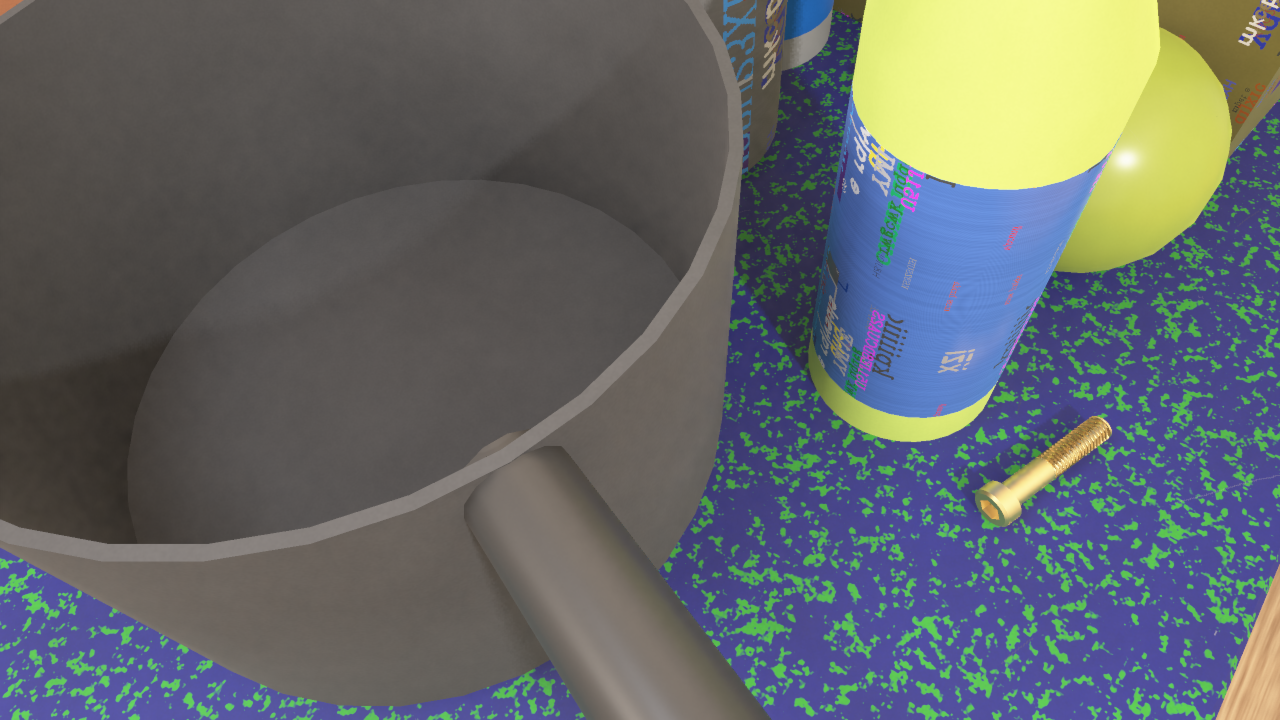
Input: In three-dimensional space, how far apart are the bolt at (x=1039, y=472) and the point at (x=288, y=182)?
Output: ~26.5 cm.
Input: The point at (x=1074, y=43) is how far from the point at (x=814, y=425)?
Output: ~14.5 cm.
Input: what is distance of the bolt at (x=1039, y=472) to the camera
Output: ~26.3 cm.
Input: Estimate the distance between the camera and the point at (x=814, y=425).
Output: ~28.7 cm.
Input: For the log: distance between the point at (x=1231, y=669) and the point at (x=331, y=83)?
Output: ~31.7 cm.
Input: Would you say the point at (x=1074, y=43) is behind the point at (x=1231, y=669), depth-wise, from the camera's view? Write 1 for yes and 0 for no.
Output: 0
